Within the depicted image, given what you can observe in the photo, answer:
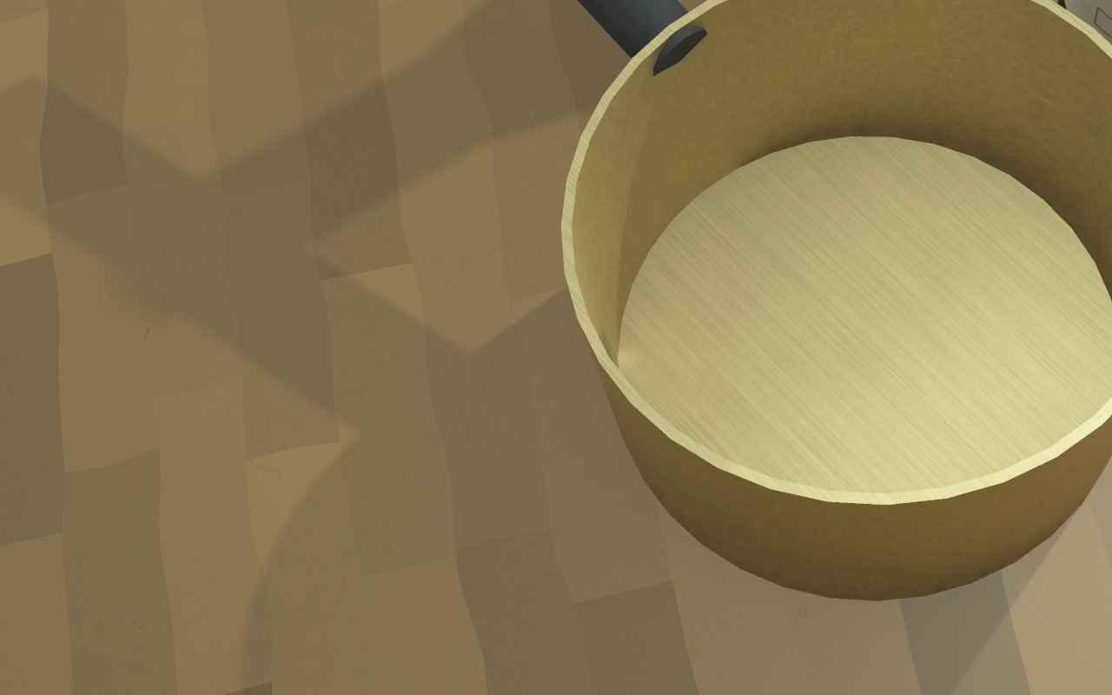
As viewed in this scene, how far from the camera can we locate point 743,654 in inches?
20.25

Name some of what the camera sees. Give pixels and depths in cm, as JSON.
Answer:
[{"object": "pot", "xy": [852, 279], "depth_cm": 55.6}]

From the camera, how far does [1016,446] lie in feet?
1.722

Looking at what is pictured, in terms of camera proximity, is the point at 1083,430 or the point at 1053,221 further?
the point at 1053,221

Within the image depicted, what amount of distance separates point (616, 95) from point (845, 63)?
91mm

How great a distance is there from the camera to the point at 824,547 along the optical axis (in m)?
0.470

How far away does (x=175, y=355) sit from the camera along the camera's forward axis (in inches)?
23.10

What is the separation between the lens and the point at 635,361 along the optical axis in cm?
55.6

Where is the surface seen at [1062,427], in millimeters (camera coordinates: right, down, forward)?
(157, 25, 525)

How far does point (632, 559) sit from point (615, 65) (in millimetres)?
185

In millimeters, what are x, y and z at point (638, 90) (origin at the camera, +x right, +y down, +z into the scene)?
(24, -76, 503)

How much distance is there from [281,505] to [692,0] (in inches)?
9.21

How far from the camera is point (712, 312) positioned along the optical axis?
1.834ft

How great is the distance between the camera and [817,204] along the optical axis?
57.0cm

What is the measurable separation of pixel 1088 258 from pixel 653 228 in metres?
0.141

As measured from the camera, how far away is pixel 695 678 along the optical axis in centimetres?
51.3

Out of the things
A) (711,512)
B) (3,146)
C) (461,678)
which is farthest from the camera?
(3,146)
